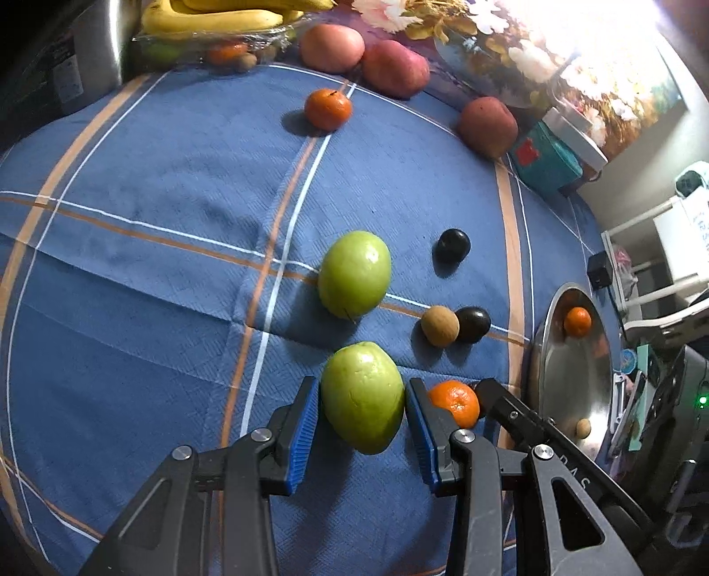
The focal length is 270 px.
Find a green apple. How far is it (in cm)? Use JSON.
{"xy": [362, 396], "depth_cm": 10.6}
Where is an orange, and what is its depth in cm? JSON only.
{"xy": [456, 402], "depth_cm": 14.8}
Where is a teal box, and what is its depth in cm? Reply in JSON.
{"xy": [547, 161], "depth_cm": 25.7}
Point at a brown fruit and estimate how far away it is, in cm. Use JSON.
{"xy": [438, 325], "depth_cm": 16.6}
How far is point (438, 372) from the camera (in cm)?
17.8
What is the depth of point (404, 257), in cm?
18.8
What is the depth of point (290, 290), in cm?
15.2
